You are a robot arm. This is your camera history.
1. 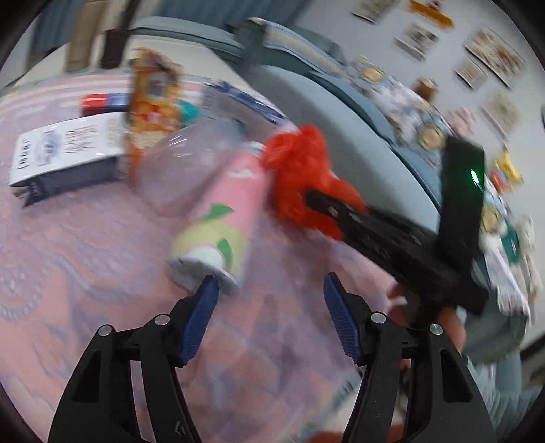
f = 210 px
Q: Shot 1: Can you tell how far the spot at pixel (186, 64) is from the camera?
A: The depth is 47.1 cm.
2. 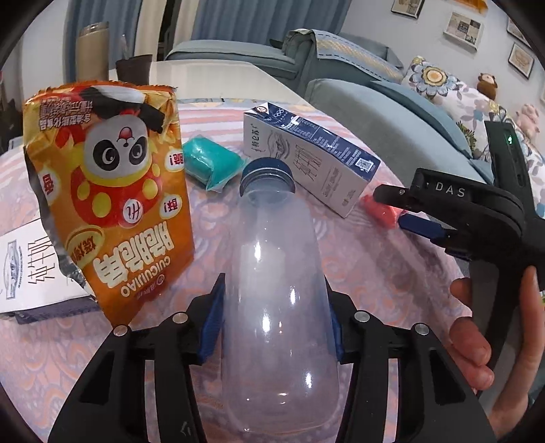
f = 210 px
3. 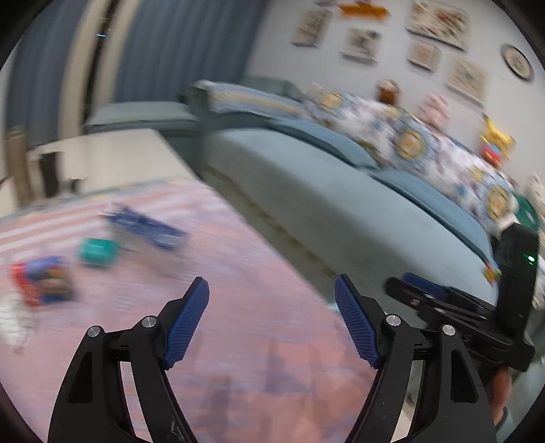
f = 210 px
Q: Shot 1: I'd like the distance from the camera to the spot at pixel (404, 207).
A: 57.6 cm or so.
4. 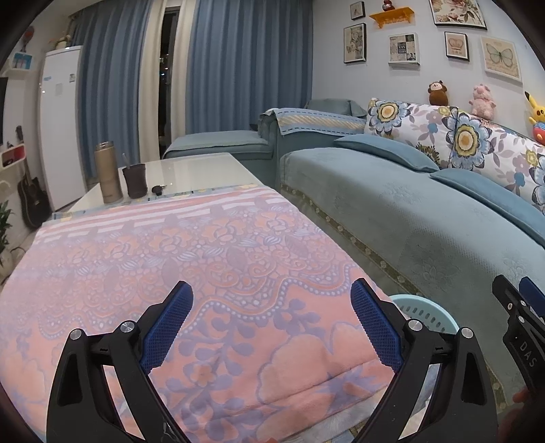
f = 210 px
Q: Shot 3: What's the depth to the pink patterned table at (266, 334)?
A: Roughly 22.2 cm.
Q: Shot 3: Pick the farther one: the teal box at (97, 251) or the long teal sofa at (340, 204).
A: My answer is the long teal sofa.
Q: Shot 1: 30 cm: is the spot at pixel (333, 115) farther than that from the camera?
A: Yep
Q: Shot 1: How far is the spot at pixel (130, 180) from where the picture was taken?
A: The spot at pixel (130, 180) sits about 17.5 cm away.
